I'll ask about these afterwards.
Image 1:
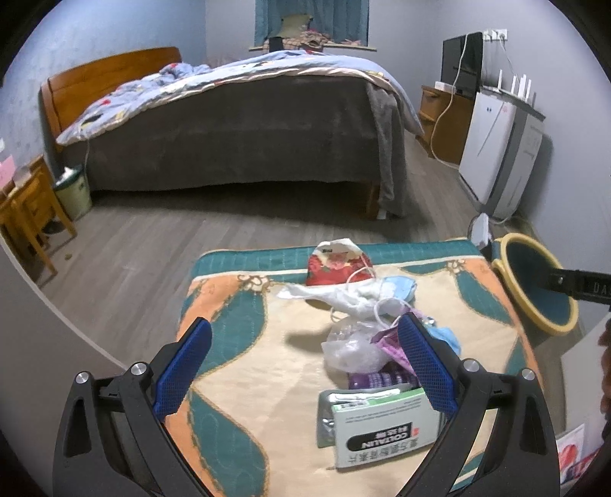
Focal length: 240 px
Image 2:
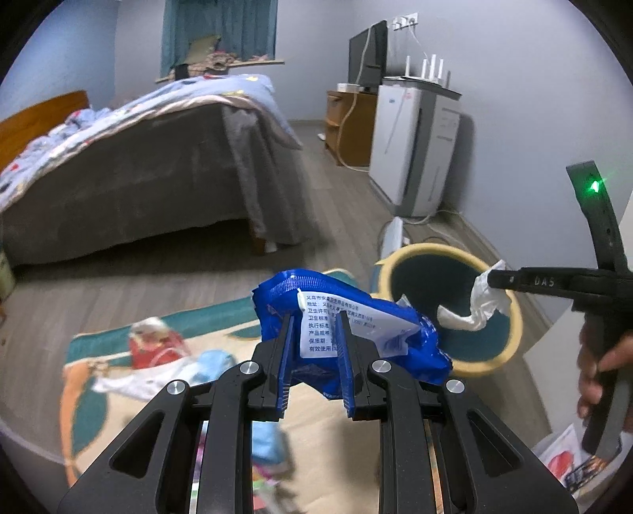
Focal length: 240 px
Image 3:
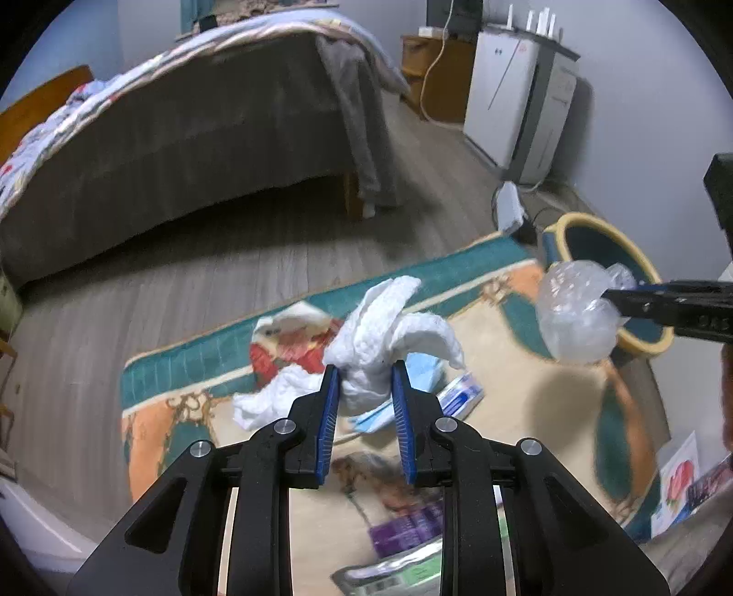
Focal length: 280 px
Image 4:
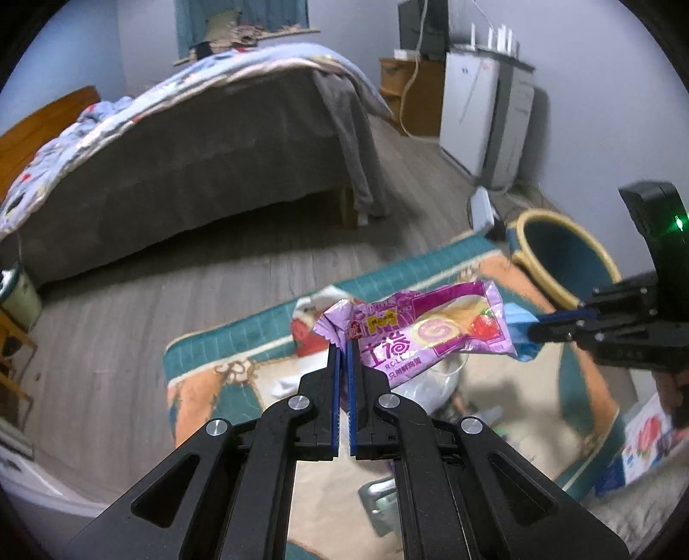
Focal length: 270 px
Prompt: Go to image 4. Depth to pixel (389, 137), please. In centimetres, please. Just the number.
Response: 137.7

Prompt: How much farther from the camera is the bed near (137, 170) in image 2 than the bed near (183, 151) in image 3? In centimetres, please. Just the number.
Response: 7.4

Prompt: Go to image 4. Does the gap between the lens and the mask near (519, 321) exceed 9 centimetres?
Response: yes

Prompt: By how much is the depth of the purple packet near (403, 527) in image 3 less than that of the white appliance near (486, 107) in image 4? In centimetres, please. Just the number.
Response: 57.1

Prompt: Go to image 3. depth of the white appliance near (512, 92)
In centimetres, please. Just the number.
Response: 65.1

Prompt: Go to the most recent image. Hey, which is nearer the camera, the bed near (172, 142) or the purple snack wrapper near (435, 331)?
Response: purple snack wrapper

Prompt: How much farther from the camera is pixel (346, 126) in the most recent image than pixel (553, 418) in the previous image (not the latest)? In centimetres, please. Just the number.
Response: 31.1

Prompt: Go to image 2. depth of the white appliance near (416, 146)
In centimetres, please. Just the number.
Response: 81.4

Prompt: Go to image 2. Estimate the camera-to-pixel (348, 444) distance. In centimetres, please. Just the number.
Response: 19.9

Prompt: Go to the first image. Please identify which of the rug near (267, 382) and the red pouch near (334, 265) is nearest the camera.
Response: rug

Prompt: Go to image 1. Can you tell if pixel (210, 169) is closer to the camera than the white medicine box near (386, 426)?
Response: no

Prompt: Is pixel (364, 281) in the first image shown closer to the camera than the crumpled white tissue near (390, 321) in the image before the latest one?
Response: no

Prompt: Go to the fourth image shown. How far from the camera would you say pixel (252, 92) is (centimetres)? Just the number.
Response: 47.3

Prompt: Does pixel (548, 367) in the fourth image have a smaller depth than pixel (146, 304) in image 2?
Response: yes

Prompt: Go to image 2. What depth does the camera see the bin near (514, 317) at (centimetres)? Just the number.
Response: 29.0

